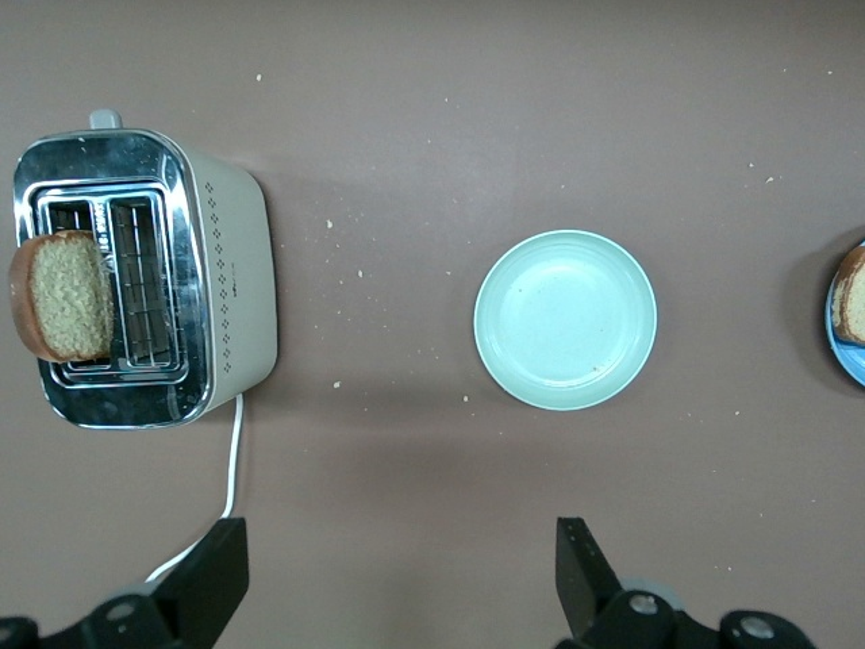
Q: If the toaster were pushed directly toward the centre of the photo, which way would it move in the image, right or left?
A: right
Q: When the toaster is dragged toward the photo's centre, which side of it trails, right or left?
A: left
